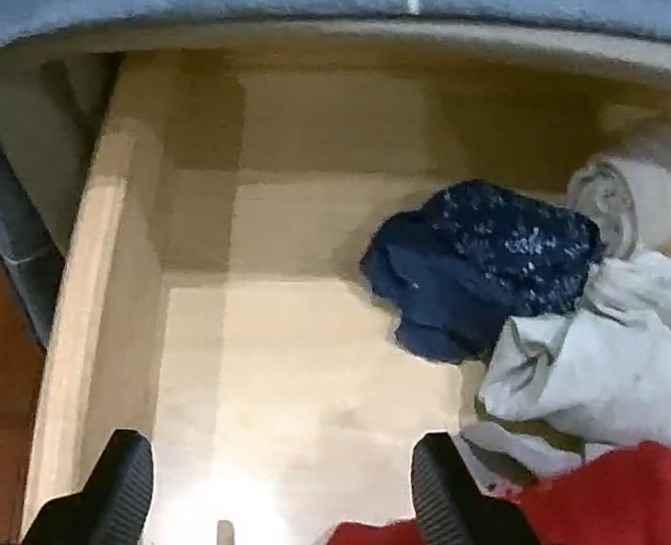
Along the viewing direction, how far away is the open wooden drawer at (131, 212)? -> 0.208 meters
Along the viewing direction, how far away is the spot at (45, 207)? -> 0.223 meters
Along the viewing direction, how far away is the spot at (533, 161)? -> 0.304 meters
